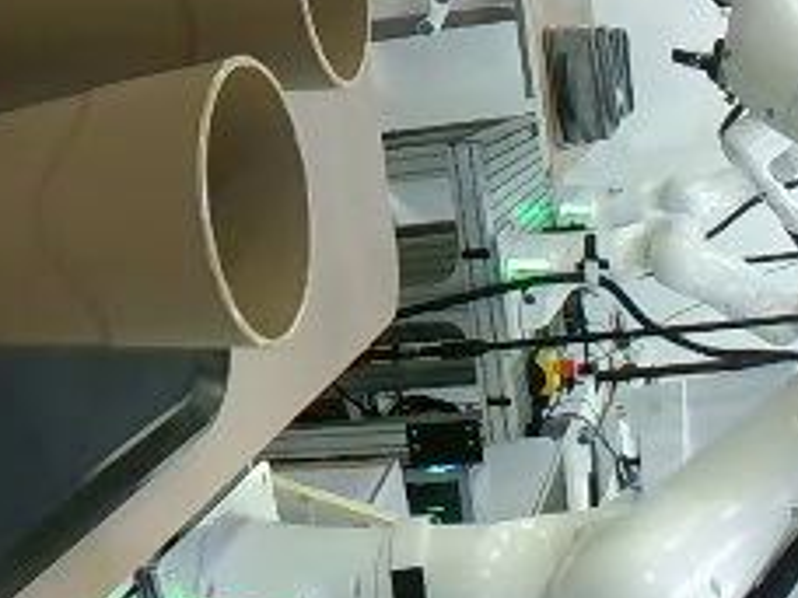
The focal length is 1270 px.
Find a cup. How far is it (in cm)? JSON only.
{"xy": [120, 215], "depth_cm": 33.8}
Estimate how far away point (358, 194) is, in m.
1.029
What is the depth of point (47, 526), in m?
0.534
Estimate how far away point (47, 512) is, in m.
0.545
